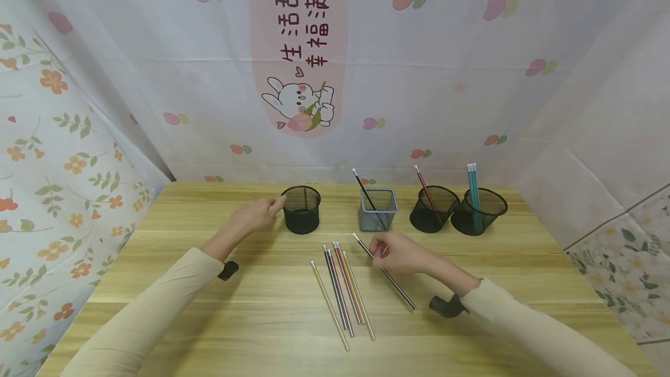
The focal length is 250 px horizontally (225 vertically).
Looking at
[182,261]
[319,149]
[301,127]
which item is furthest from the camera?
[319,149]

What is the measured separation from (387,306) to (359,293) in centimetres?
5.8

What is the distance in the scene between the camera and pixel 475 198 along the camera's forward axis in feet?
1.885

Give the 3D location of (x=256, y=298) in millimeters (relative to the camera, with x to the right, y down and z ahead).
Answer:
(-145, 235, 474)

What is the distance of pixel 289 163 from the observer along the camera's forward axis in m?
0.643

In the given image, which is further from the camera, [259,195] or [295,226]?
[259,195]

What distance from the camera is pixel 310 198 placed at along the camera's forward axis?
587mm

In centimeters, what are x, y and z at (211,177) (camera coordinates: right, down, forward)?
(-33.1, -3.5, 68.0)

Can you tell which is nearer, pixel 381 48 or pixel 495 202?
pixel 381 48

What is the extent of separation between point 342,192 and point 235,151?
29.9 cm

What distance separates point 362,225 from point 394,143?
9.28 inches

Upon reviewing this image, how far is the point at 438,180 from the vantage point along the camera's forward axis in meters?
0.684

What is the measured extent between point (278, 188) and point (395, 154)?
33.0 cm

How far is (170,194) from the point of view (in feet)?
2.135

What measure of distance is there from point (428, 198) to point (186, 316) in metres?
0.556

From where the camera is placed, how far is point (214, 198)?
64.6 centimetres

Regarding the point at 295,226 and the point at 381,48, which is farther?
the point at 295,226

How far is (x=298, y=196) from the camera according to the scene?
1.922ft

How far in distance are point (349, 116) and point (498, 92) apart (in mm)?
306

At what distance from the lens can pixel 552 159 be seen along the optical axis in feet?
2.021

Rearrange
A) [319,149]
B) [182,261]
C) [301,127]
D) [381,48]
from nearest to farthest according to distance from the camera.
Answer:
[182,261]
[381,48]
[301,127]
[319,149]

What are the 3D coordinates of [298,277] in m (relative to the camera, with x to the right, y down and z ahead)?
(-0.068, 0.203, 0.508)

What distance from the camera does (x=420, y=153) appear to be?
62.1cm
